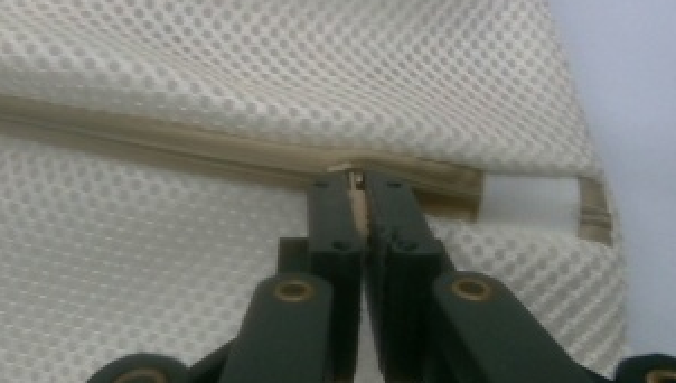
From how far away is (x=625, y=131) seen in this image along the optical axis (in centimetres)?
16.8

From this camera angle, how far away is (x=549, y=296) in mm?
107

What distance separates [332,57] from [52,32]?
2.92 inches

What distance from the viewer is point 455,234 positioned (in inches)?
4.44

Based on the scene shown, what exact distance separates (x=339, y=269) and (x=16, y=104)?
9.2cm

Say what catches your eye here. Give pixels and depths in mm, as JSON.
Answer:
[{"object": "zipper", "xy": [113, 139], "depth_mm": 113}]

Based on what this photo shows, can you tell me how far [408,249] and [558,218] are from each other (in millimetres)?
67

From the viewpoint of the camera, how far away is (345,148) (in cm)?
11.2

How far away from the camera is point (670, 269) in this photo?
5.89 inches

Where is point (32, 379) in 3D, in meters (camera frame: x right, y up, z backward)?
(-0.073, -0.045, -0.113)

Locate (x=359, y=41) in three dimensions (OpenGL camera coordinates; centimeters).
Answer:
(0.6, 4.0, -13.0)

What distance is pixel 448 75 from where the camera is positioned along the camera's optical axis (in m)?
0.132

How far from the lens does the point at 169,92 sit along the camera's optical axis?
10.7 centimetres

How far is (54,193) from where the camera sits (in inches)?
4.51

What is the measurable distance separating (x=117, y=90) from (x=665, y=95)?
17.7 centimetres
